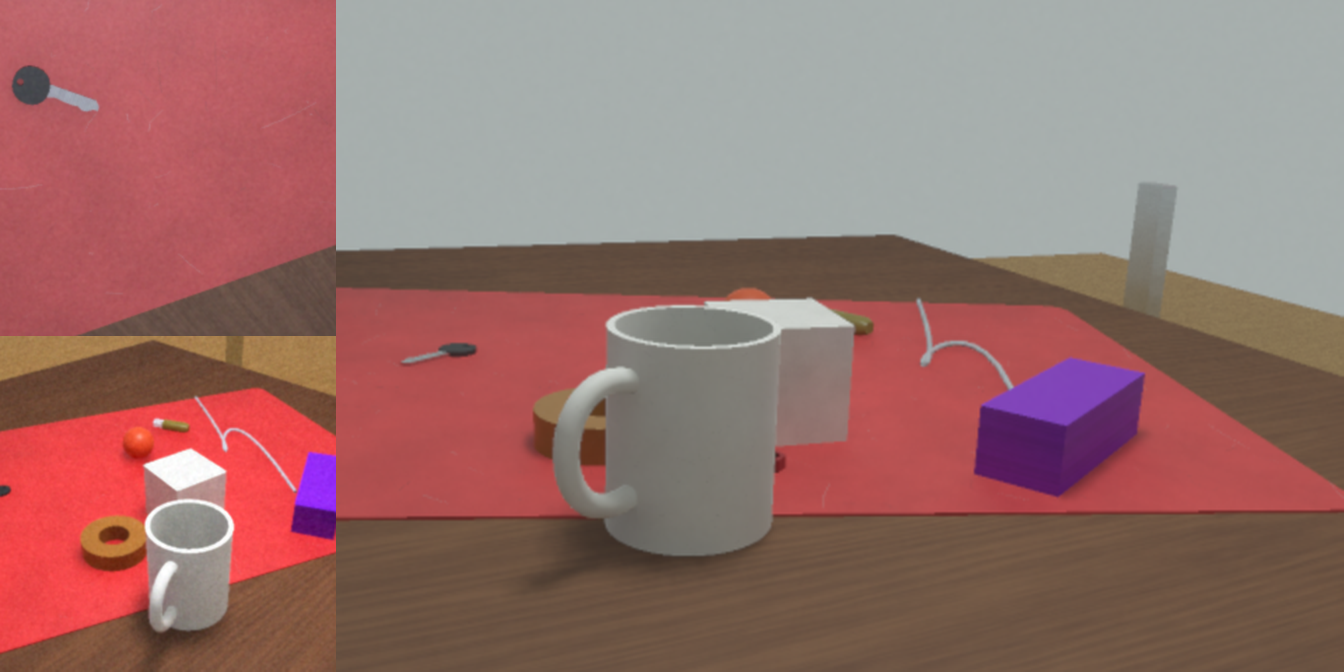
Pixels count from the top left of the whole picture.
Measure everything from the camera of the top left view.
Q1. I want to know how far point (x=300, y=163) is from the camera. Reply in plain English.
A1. It's roughly 400 mm from the lens.

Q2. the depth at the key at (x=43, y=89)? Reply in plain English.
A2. Roughly 336 mm from the viewpoint.

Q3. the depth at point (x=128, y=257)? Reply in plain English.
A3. Roughly 393 mm.

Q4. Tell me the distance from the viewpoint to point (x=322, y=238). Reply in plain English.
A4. 427 mm from the camera.

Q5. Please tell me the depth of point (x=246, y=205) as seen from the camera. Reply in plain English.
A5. About 402 mm.

